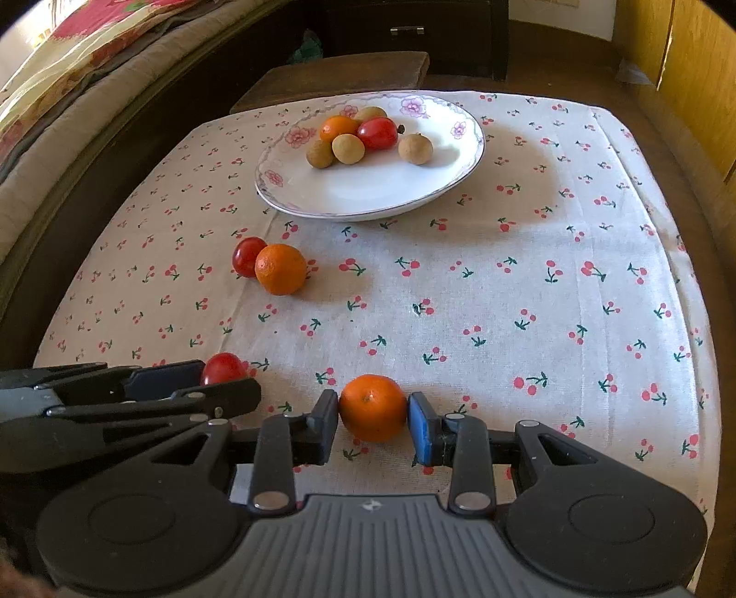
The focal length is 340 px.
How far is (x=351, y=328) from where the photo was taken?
0.202 meters

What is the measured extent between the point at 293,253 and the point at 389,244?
6.5 cm

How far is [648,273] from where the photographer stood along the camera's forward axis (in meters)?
0.175

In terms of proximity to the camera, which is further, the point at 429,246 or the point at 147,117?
the point at 147,117

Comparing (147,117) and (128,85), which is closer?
(128,85)

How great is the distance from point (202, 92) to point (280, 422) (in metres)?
0.624

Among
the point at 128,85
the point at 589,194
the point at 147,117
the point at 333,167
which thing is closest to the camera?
the point at 589,194

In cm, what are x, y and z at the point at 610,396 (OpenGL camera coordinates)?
(13.1, -4.2, -15.1)

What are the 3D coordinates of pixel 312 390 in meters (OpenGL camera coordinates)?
(-0.033, -0.040, -0.188)

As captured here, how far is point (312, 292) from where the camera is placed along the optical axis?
0.220 m

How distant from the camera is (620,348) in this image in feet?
0.530

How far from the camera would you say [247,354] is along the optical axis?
206 mm

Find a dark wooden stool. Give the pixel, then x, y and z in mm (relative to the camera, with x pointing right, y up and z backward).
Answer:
[331,74], at (-57, 355, -401)

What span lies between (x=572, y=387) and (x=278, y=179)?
26.0 centimetres

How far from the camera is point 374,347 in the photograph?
0.194 meters

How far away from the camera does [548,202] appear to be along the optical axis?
0.223 m

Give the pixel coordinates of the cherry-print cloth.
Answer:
(506,299)

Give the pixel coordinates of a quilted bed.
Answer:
(69,78)

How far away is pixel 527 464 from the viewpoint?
7.0cm

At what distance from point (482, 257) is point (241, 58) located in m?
0.680
